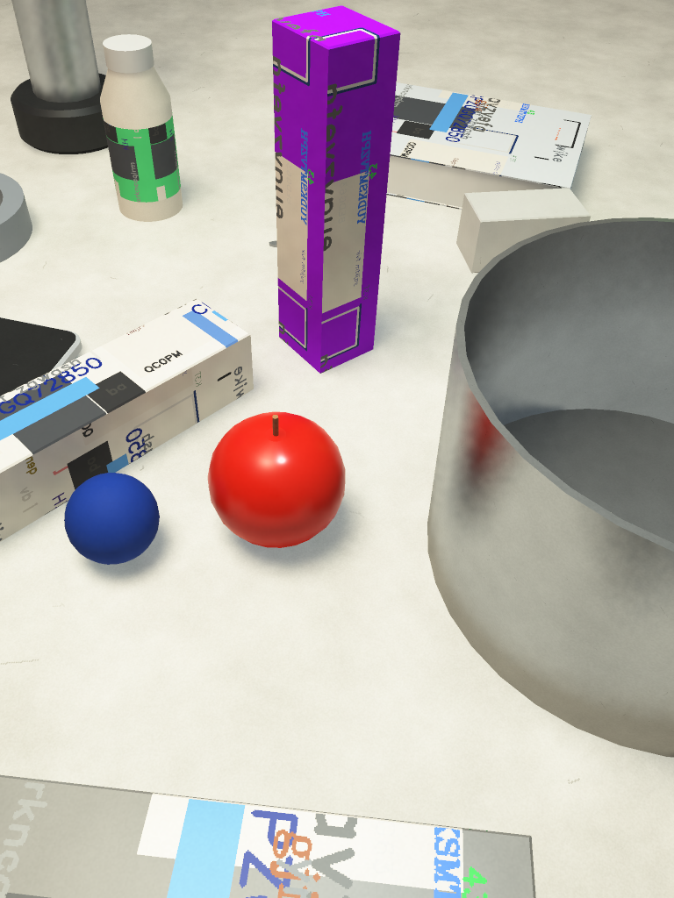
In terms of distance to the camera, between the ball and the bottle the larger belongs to the bottle.
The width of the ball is 3.9 cm.
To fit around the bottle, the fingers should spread 4.5 cm.
